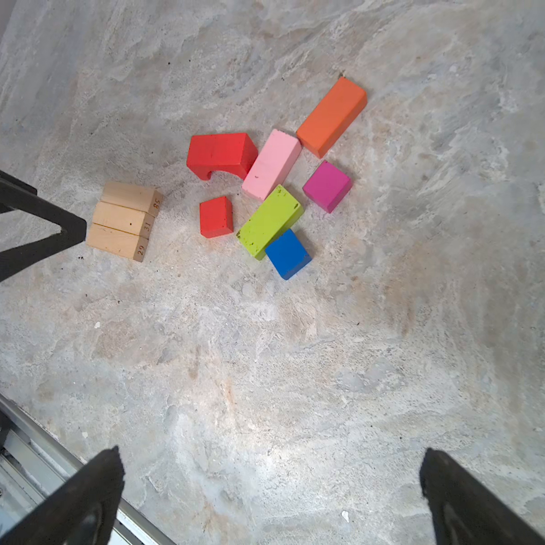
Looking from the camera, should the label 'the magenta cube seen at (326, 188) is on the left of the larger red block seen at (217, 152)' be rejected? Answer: Yes.
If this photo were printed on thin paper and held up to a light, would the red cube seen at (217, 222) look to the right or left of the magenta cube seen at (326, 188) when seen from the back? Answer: Right.
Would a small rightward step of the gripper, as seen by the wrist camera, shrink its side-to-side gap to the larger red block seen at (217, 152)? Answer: No.
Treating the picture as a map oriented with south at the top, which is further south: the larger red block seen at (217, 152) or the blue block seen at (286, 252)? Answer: The larger red block.
